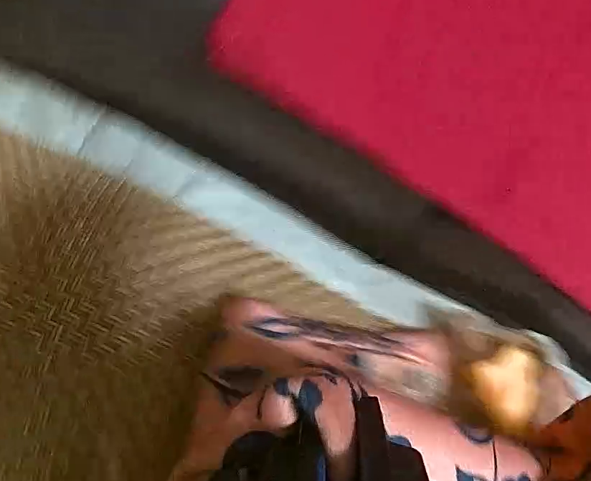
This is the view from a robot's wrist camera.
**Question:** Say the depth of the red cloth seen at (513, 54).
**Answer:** From the lens, the red cloth seen at (513, 54) is about 26.5 cm away.

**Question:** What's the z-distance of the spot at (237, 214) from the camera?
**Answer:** Along the camera's viewing axis, the spot at (237, 214) is 25.7 cm out.

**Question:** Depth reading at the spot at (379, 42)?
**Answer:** The distance from the camera to the spot at (379, 42) is 25.6 cm.

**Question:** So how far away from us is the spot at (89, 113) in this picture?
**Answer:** The camera is separated from the spot at (89, 113) by 24.6 cm.

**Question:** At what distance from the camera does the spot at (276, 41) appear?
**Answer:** Measured from the camera, the spot at (276, 41) is 25.1 cm away.

